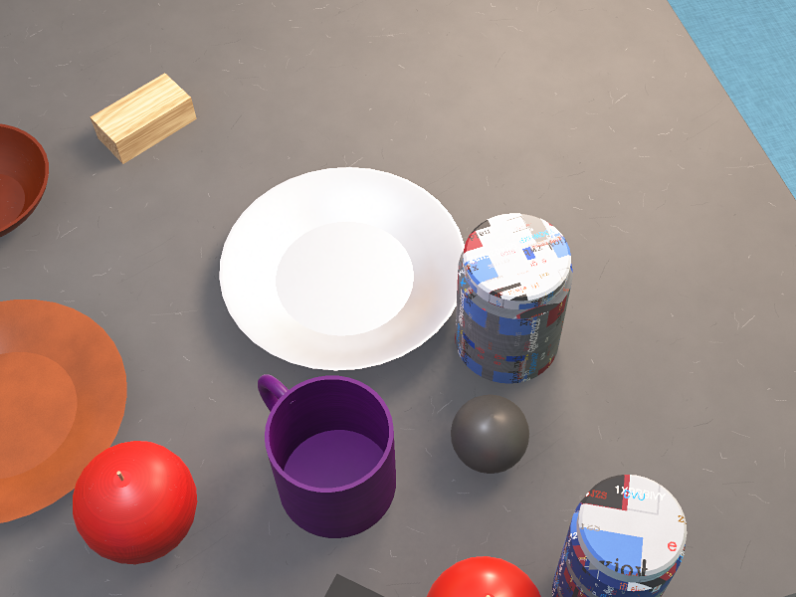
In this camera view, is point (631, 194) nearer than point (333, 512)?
No

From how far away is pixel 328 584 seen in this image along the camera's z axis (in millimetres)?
750

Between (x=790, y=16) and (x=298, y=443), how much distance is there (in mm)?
1758

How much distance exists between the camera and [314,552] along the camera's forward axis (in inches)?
30.05

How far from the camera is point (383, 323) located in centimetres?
86.2

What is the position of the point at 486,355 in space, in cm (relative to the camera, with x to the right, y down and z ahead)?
(6.5, 4.3, 80.2)

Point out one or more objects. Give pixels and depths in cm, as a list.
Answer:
- jar [622, 541]: 62.1 cm
- mug [330, 453]: 80.1 cm

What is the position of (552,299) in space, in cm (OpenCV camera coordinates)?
(10.8, 0.1, 75.3)

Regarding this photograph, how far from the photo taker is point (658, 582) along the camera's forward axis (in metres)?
0.626

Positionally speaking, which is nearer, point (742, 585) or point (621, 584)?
point (621, 584)

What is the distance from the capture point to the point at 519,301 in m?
0.737

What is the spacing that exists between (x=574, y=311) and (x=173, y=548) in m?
0.361

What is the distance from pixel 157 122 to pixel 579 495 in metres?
0.490

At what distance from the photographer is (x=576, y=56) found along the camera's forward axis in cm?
102.6

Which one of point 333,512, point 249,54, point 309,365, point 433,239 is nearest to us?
point 333,512

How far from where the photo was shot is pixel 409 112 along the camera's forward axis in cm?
99.1

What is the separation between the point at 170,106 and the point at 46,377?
0.272 m

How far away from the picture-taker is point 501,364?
2.639 feet
